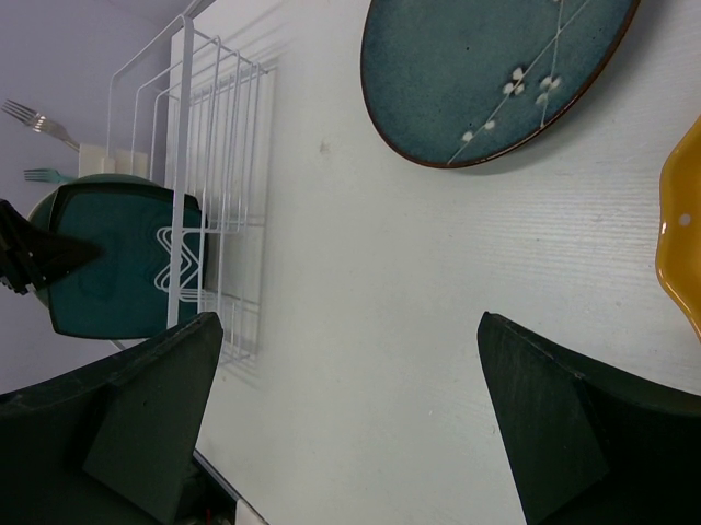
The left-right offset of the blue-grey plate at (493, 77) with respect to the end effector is 9.8 cm right.
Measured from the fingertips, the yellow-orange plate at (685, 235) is 17.6 cm away.
